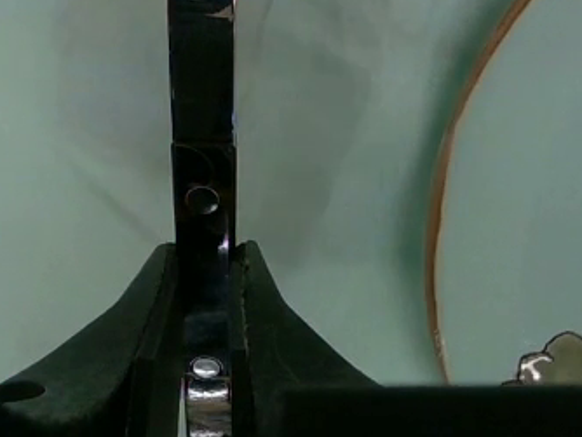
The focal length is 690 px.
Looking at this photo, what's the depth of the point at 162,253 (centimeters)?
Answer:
13.5 centimeters
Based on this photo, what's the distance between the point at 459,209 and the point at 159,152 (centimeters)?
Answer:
7.3 centimeters
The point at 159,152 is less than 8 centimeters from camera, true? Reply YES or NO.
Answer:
NO
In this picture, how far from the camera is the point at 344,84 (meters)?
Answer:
0.154 meters
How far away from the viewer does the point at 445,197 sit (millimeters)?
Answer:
158 millimeters
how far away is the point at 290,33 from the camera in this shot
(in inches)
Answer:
6.0 inches
